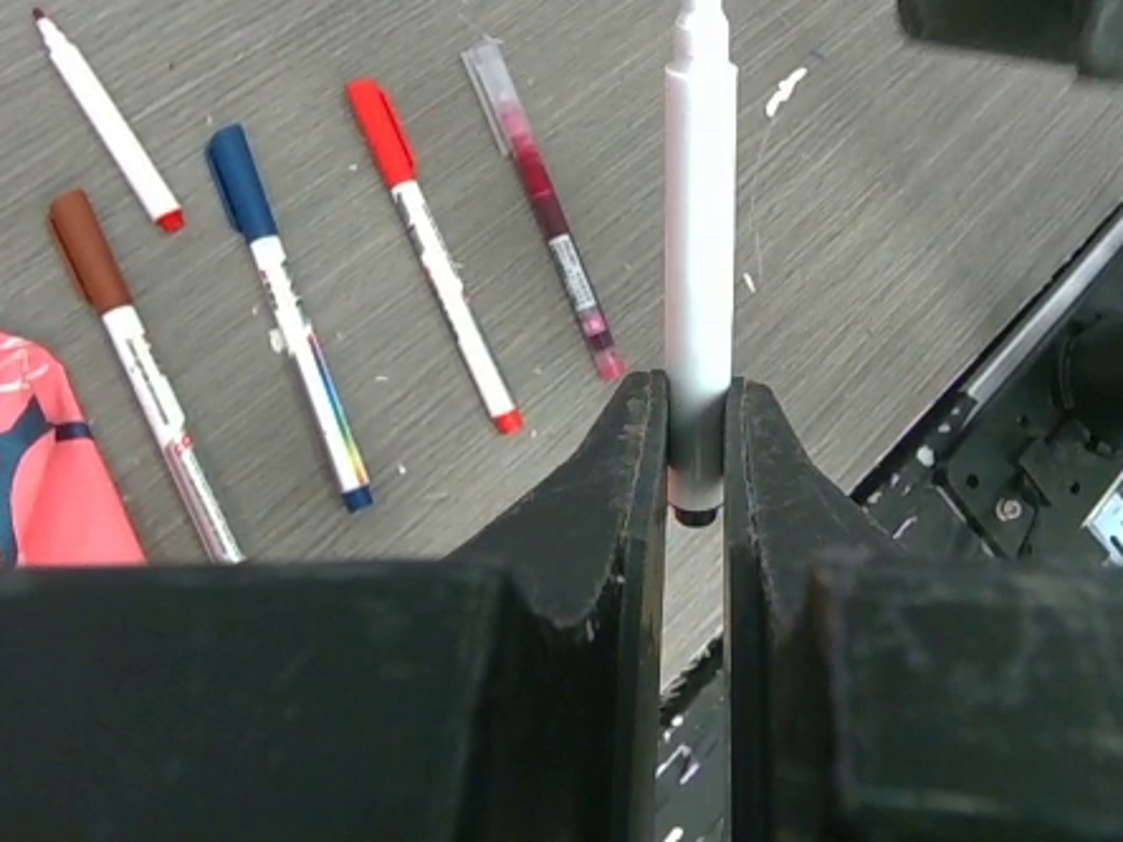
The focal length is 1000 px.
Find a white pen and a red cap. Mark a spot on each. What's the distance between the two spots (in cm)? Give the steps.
White pen: at (163, 208), depth ≈ 33.4 cm
Red cap: at (373, 104), depth ≈ 36.5 cm
Gap in the image plane ≈ 7.3 cm
Depth gap = 36.5 − 33.4 = 3.1 cm
Straight-line distance = √(gap in the image plane² + depth gap²) = √(7.3² + 3.1²) = 7.9 cm
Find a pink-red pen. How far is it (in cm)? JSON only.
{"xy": [484, 61], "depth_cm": 39.1}
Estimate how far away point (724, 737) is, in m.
0.381
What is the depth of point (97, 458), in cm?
31.2
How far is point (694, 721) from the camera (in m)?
0.378
